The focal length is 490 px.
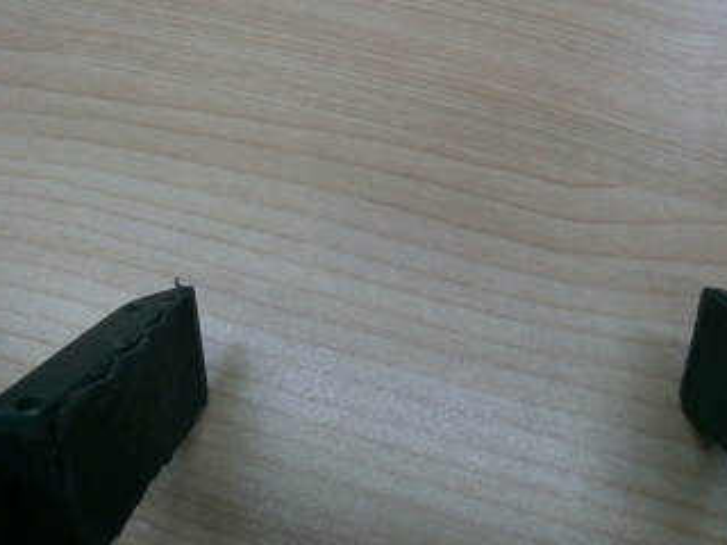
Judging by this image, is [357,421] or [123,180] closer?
[357,421]

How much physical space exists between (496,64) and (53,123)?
120 mm

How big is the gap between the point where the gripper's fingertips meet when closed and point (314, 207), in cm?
3.7

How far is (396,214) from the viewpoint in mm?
115

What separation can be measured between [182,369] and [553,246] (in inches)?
3.14

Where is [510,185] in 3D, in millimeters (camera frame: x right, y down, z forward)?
(35, -21, 117)

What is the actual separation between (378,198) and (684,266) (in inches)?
2.79

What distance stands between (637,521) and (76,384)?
0.091 metres

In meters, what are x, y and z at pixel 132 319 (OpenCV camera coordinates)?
(-0.034, 0.007, 0.075)

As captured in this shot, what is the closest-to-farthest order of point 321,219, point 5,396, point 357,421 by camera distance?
point 5,396
point 357,421
point 321,219

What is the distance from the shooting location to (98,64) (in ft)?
0.470

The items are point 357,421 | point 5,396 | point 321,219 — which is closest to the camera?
point 5,396

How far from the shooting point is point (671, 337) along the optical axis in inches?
3.85

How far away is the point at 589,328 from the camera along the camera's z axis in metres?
0.100

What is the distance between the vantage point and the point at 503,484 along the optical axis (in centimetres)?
8.8

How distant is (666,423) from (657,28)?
11.6 cm

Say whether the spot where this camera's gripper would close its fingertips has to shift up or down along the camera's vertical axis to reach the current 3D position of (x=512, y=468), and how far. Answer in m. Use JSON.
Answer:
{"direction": "down", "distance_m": 0.028}

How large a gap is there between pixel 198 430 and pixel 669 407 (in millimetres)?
91

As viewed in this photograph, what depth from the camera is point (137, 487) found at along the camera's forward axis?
7.0cm

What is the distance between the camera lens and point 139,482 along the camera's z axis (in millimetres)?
70

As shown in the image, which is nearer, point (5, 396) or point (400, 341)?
point (5, 396)

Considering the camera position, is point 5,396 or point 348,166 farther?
point 348,166

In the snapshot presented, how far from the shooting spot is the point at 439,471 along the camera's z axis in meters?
0.089

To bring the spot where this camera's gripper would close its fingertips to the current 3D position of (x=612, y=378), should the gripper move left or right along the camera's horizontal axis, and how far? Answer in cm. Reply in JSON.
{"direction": "right", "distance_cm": 3.3}

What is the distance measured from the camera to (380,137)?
12.5 centimetres

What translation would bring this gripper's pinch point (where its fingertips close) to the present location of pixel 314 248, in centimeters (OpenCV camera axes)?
(-2.8, -1.4, 0.1)

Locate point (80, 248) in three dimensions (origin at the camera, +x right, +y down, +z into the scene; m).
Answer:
(-0.064, -0.005, 0.116)
